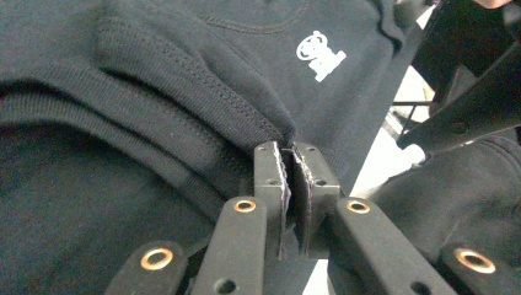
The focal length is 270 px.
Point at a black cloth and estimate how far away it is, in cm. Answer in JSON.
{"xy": [176, 78], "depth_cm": 8.4}
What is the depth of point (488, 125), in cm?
38.4
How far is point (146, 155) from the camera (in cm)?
9.3
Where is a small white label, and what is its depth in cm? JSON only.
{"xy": [313, 52], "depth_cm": 16.2}
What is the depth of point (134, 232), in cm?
9.8
